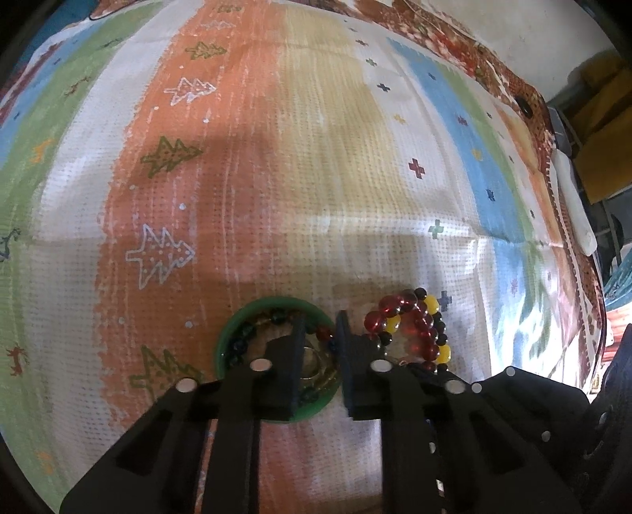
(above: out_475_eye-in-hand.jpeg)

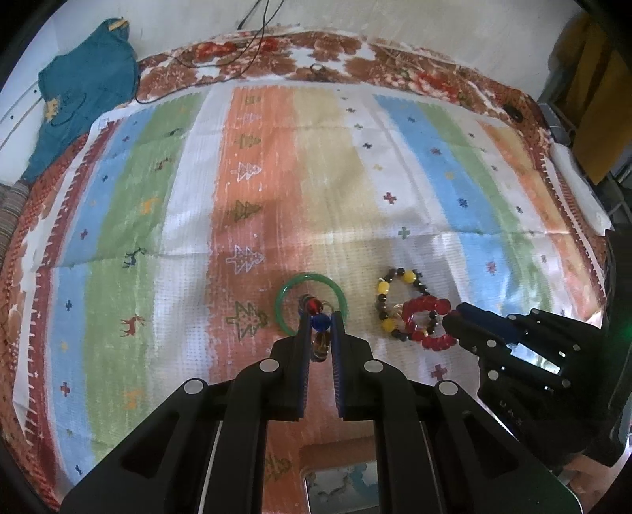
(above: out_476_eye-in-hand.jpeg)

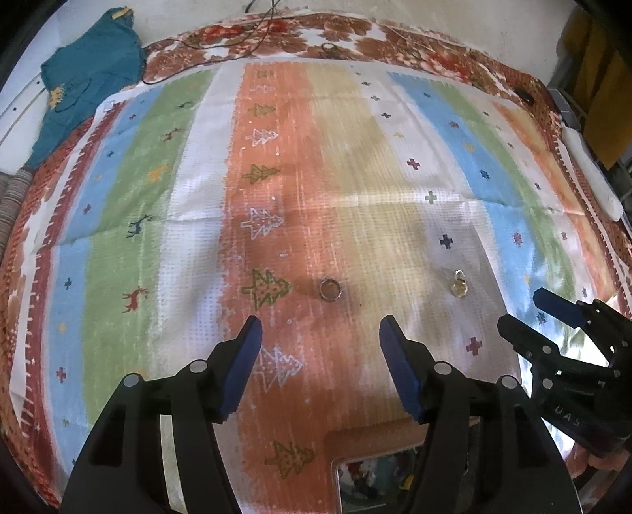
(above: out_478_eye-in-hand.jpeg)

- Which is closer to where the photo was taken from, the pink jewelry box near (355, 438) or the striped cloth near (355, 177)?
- It looks like the pink jewelry box is nearer.
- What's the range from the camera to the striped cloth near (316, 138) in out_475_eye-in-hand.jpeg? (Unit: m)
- Around 0.162 m.
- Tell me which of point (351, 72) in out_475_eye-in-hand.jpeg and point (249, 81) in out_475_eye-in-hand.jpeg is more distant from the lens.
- Point (351, 72) in out_475_eye-in-hand.jpeg is the more distant one.
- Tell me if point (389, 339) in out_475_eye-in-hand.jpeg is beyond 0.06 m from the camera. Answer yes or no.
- Yes
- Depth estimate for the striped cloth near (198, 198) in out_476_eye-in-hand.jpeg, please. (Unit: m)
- I'd say 0.280 m.
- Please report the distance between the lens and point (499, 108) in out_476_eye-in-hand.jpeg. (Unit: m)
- About 0.571 m from the camera.
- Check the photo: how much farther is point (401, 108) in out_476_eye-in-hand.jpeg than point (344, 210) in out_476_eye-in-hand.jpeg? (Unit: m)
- Roughly 0.158 m farther from the camera.
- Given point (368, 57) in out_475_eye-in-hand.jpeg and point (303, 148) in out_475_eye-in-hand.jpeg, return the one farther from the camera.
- Point (368, 57) in out_475_eye-in-hand.jpeg is the more distant one.
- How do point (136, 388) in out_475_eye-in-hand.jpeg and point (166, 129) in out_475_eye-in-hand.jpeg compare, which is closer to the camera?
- Should be point (136, 388) in out_475_eye-in-hand.jpeg.
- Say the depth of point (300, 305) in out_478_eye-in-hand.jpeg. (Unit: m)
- It's about 0.206 m away.
